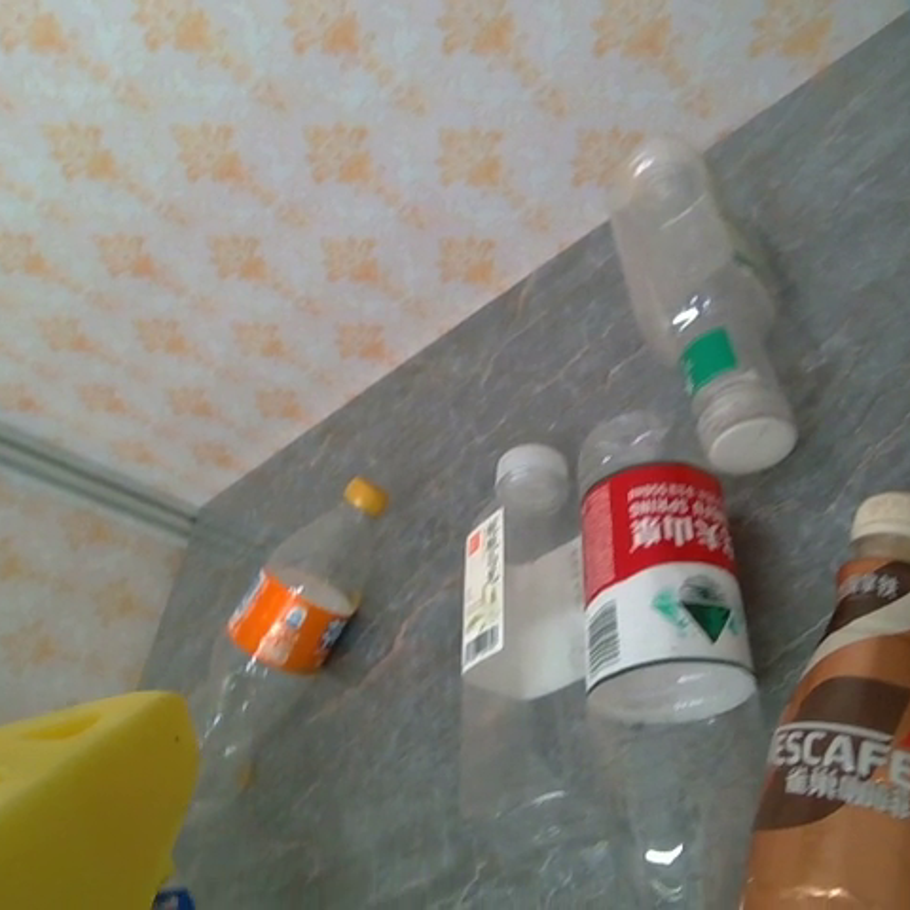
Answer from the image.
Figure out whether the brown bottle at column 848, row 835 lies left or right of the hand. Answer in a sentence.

The brown bottle at column 848, row 835 lies to the gripper's right.

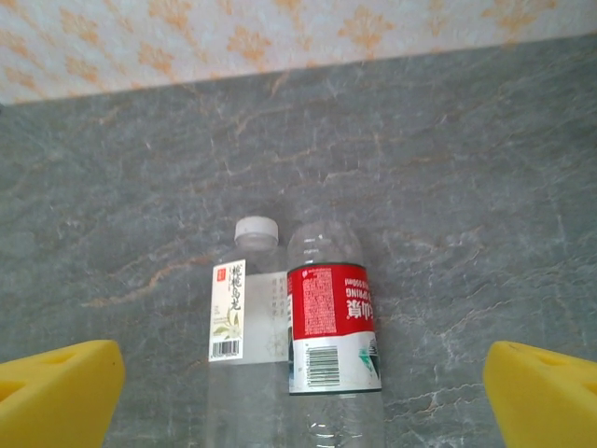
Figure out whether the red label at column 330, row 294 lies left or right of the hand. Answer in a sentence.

The red label at column 330, row 294 lies to the gripper's right.

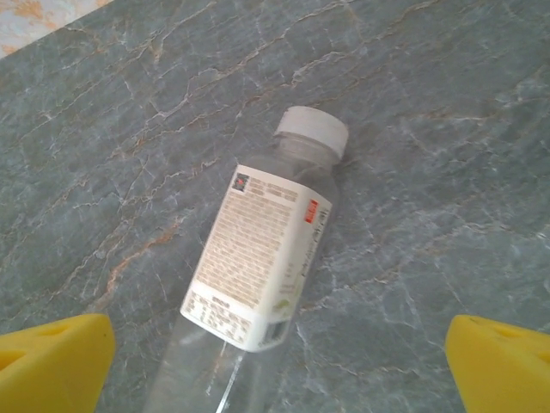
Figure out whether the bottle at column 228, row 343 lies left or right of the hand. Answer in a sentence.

The bottle at column 228, row 343 lies to the gripper's left.

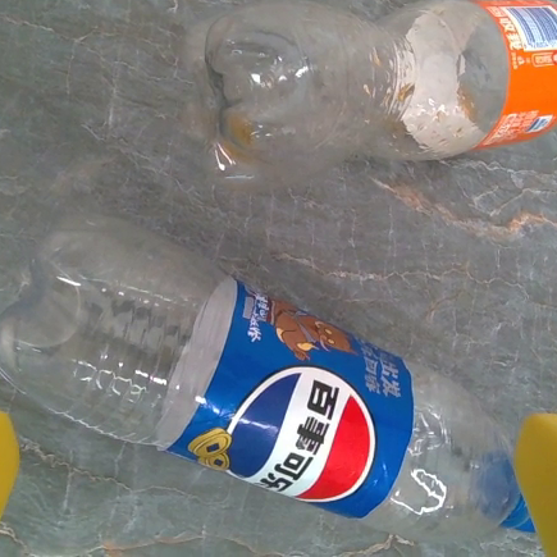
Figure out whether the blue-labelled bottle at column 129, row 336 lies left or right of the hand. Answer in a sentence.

The blue-labelled bottle at column 129, row 336 lies to the gripper's left.

